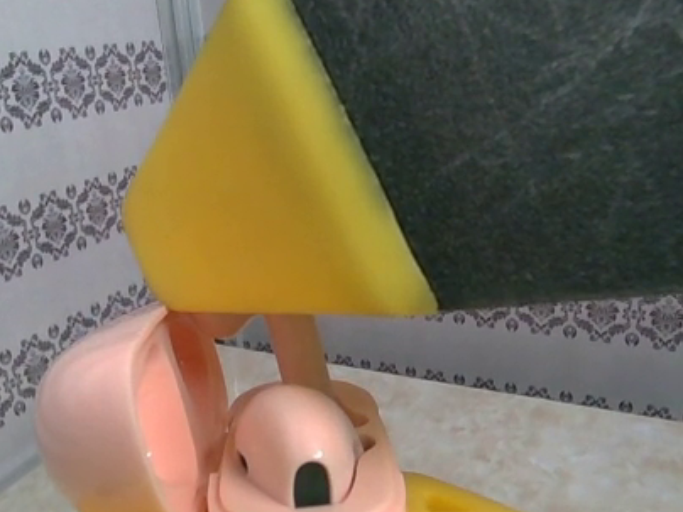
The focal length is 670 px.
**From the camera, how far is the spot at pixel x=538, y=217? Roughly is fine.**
0.06 m

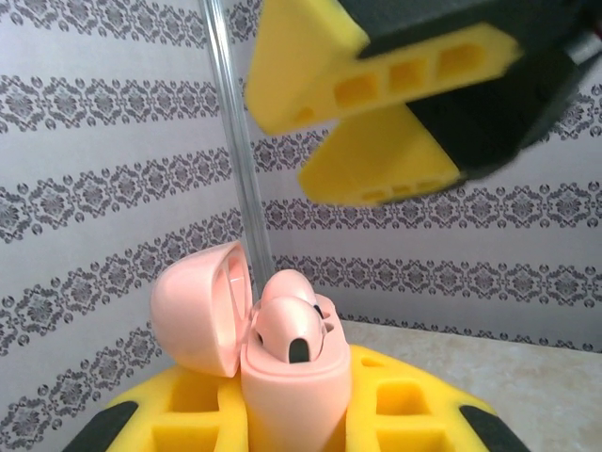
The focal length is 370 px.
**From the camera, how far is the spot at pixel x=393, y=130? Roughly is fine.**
0.15 m

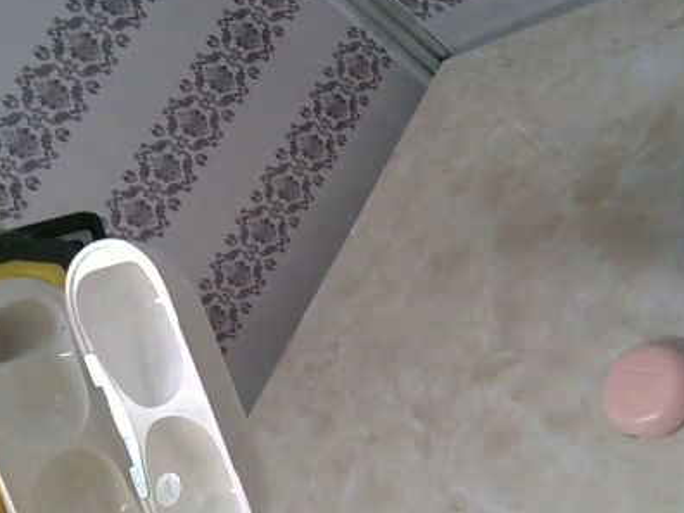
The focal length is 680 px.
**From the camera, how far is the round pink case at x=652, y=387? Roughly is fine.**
0.33 m

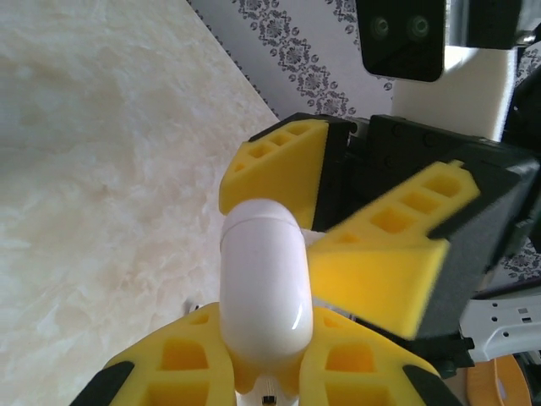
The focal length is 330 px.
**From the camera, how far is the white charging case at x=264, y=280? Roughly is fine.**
0.07 m

